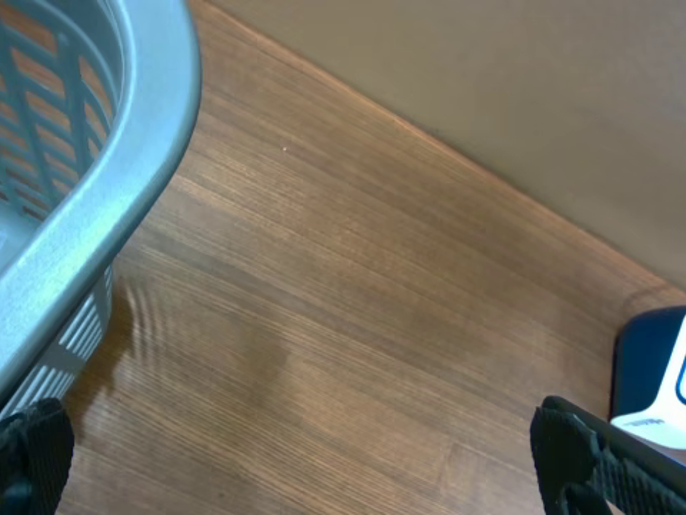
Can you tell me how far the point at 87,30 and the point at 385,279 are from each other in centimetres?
33.3

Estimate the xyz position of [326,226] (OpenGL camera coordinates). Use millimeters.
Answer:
(-16, 29, -434)

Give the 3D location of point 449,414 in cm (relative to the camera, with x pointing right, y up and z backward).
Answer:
(9.3, -13.8, -41.5)

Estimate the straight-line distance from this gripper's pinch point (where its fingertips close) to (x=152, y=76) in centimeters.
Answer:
9.3

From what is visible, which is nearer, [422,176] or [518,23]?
[518,23]

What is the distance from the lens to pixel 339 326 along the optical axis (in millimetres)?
407

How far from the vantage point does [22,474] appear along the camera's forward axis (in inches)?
2.97

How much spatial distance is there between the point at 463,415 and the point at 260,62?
39.4cm

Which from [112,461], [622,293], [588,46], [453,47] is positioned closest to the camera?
[112,461]

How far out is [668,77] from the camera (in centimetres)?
36.6

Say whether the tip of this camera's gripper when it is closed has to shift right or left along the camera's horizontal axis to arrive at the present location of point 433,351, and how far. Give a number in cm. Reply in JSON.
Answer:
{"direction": "right", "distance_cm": 9.0}

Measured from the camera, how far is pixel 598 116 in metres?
0.416

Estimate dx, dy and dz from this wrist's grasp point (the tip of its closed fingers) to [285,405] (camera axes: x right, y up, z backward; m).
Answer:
(-0.038, -0.085, -0.276)

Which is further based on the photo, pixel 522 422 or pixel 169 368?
pixel 522 422

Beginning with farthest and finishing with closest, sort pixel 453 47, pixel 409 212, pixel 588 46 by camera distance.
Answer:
pixel 409 212, pixel 453 47, pixel 588 46

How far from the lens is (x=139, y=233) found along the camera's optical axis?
0.375 meters

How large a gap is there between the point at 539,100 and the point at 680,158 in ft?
0.420

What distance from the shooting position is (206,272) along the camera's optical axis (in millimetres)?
383

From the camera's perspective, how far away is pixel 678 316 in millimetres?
436

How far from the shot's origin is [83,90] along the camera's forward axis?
17.3 cm

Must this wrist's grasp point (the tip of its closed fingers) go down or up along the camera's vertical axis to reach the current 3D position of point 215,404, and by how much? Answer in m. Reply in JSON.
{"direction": "down", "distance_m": 0.080}

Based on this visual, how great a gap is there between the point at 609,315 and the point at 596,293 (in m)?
0.025

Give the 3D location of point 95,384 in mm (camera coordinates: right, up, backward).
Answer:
(-184, -94, -329)

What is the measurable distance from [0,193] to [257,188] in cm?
20.2

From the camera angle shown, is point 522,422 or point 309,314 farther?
point 522,422

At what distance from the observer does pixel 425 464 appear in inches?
15.48

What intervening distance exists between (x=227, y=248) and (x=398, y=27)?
246mm
